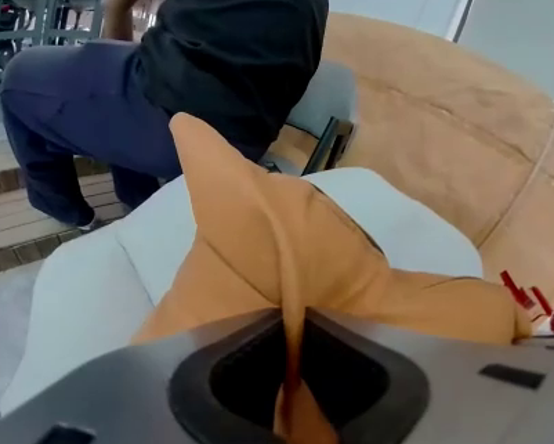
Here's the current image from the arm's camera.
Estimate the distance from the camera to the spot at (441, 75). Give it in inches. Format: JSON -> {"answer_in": 17}
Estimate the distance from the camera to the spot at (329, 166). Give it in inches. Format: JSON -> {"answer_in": 21}
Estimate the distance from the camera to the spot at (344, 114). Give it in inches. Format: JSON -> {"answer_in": 22}
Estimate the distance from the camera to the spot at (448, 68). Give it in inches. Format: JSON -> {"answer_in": 16}
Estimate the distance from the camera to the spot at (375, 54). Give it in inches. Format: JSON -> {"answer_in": 21}
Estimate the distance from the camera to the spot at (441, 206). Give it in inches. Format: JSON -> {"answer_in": 22}
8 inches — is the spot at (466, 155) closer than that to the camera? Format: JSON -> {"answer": false}
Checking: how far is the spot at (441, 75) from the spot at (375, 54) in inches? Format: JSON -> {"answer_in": 9}
